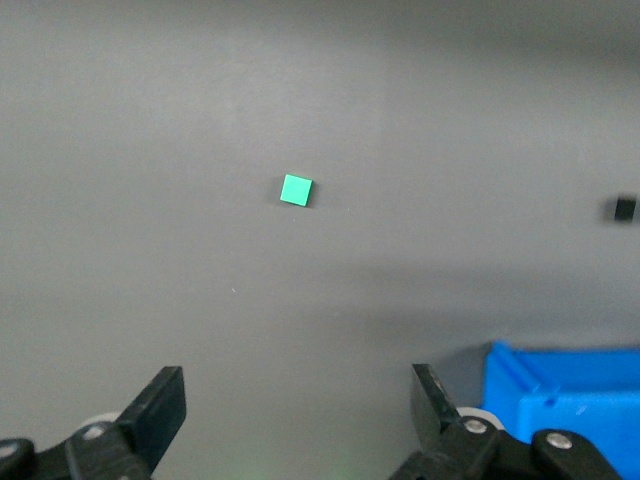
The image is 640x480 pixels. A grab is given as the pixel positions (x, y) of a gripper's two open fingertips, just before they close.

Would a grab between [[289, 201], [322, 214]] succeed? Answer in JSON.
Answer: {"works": false, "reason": "finger_hits_object"}

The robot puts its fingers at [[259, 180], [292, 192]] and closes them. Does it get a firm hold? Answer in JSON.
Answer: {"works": false, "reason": "finger_hits_object"}

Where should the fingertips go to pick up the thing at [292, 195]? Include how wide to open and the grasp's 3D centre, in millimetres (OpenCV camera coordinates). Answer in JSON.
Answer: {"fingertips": [[278, 184], [316, 194]], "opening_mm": 55, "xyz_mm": [-36, -77, 545]}

